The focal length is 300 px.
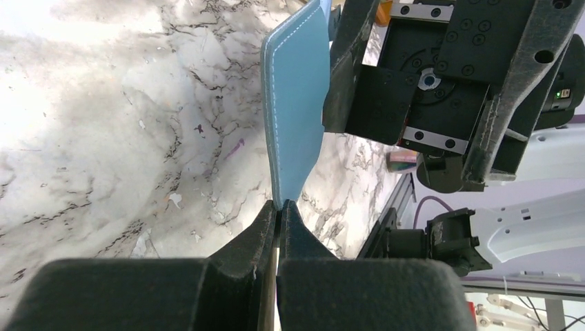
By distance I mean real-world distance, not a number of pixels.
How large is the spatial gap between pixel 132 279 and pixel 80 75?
0.14 metres

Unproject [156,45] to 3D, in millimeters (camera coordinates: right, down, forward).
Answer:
(-78, -69, 166)

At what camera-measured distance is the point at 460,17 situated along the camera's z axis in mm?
180

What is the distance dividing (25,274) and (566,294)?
91.5 centimetres

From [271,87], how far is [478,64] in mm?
149

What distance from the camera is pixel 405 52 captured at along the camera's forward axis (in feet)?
0.68

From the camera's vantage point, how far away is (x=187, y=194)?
17.4cm

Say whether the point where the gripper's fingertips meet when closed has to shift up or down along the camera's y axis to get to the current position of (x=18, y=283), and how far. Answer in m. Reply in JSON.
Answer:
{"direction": "down", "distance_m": 0.023}

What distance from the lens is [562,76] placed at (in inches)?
8.47

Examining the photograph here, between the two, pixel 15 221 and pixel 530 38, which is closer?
pixel 15 221

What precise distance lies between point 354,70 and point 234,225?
5.15 inches

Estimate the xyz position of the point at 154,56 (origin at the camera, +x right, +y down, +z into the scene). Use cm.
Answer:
(-7.8, -6.2, 16.4)

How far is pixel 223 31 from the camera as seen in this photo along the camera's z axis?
216 millimetres

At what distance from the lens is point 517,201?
649mm

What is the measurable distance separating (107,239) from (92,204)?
0.02m

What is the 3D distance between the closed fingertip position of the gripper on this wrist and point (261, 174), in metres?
0.09

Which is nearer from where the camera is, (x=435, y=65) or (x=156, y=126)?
(x=156, y=126)

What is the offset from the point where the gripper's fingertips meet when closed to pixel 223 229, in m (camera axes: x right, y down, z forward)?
(-0.040, 0.021, 0.048)

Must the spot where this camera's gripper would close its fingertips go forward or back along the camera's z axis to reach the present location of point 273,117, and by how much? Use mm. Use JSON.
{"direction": "back", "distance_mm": 49}

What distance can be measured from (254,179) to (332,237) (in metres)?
0.15

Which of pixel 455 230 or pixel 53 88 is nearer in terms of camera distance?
pixel 53 88

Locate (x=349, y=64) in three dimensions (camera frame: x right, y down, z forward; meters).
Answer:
(0.032, -0.063, 0.179)

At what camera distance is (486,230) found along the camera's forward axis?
1.277ft

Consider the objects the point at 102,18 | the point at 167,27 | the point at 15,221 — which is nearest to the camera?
the point at 15,221

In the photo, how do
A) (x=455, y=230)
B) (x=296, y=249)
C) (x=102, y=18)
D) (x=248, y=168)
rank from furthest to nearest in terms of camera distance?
1. (x=455, y=230)
2. (x=248, y=168)
3. (x=102, y=18)
4. (x=296, y=249)

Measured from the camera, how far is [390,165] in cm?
59.5

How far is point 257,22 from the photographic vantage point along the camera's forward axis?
0.25 metres
